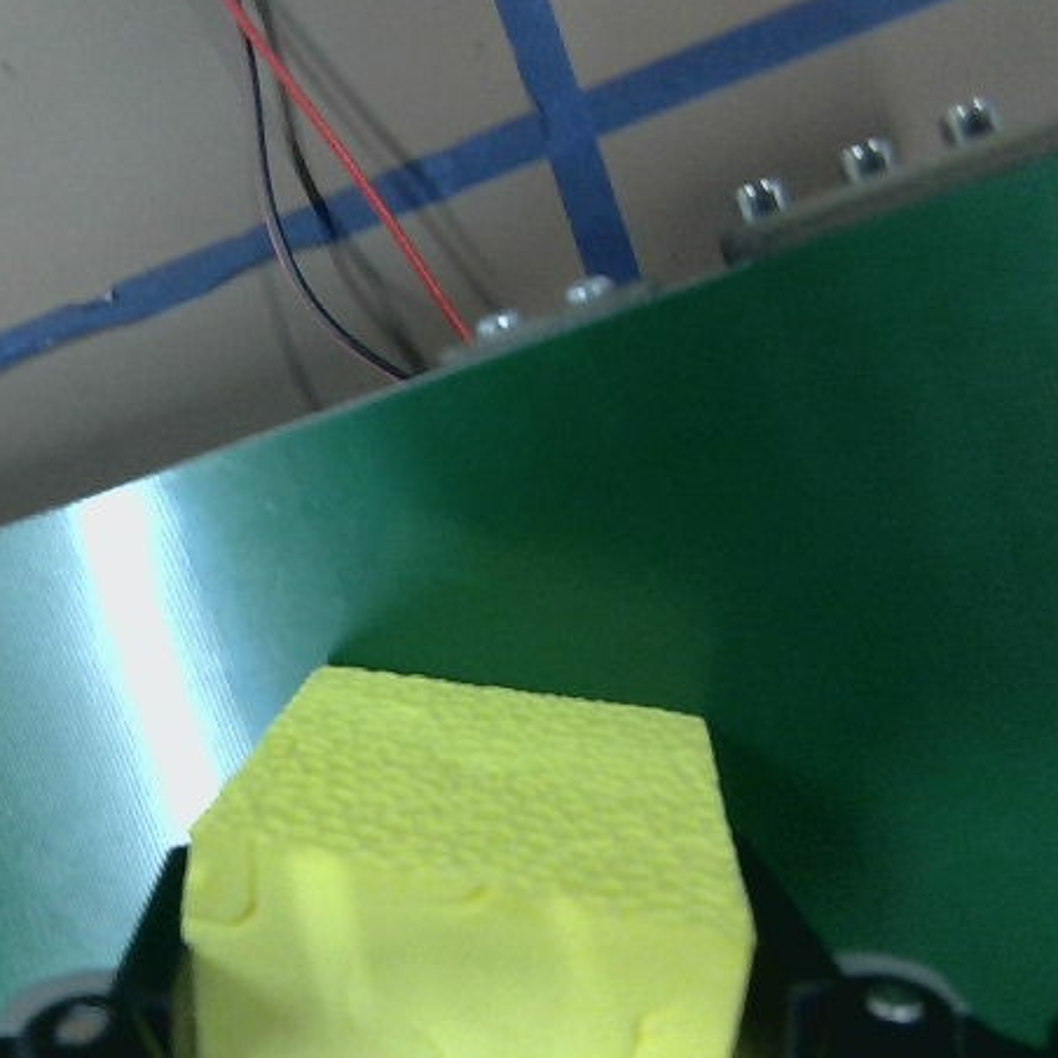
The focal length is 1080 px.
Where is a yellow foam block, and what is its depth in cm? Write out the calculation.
Pixel: (443, 869)
Edge pixels: (190, 863), (736, 863)
Apparent span = 736 - 190 = 546 px
Actual span: about 6.4 cm
Depth = focal length * actual span / apparent span = 1080 * 6.4 / 546 = 12.7 cm
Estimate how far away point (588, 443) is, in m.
0.158
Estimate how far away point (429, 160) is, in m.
0.226
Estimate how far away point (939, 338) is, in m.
0.145
